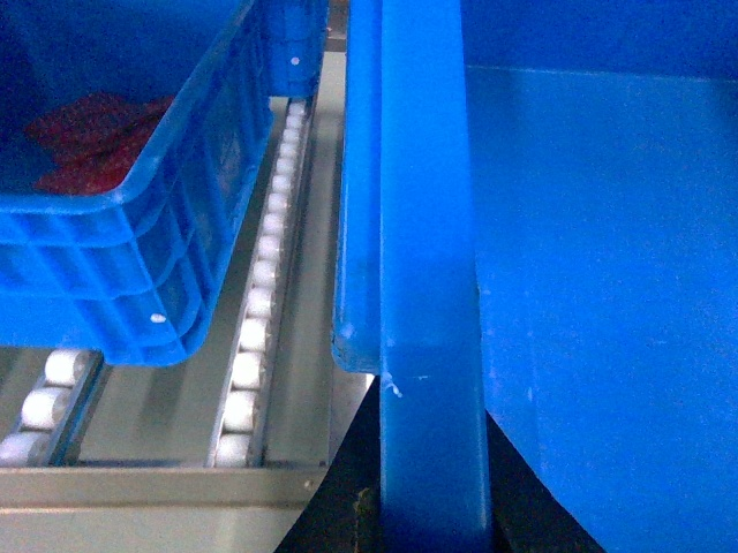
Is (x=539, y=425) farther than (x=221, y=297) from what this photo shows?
No

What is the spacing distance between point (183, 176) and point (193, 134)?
0.123 ft

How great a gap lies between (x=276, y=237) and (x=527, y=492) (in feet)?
1.51

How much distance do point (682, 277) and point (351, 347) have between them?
24.3 cm

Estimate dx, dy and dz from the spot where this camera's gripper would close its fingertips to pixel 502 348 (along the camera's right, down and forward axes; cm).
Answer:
(5.3, 0.9, 13.6)

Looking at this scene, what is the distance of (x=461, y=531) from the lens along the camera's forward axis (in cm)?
6.1

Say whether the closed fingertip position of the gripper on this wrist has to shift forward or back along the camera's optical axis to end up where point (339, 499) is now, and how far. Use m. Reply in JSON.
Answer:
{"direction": "back", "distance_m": 0.032}

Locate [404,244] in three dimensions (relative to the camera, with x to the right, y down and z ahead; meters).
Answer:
(0.004, -0.007, 0.074)

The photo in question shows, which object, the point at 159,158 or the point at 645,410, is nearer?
the point at 645,410

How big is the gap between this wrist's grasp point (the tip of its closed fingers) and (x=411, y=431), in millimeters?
35

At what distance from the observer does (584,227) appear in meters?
0.27

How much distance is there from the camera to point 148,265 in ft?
1.02

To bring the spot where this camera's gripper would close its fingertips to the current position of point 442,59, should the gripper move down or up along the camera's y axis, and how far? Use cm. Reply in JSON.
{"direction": "up", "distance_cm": 6.5}

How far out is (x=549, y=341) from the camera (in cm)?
24.0

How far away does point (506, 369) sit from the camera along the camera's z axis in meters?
0.23

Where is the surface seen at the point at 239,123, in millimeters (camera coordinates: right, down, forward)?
(-147, -171, 483)

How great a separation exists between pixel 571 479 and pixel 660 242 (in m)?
0.14

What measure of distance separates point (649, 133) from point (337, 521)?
0.31 m

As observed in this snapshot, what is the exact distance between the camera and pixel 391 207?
0.250ft

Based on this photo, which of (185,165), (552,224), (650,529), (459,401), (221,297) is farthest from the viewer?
(221,297)

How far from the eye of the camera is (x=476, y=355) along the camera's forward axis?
0.07m

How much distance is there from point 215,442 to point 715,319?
340 millimetres

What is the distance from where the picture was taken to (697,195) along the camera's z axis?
0.27 metres

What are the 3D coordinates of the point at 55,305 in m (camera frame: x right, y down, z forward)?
(-0.230, 0.013, 0.327)

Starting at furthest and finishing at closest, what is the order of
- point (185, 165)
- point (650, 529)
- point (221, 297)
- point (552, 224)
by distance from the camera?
point (221, 297) > point (185, 165) > point (552, 224) > point (650, 529)

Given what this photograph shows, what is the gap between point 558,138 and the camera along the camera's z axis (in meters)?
0.28

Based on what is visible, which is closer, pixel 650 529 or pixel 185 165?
pixel 650 529
